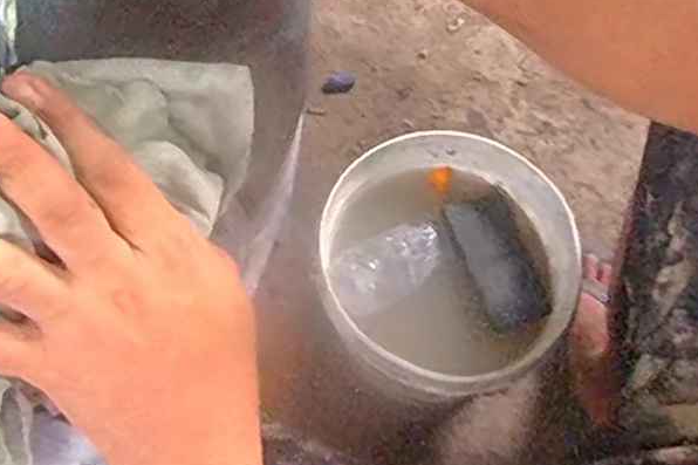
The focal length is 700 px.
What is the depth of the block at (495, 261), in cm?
76.0
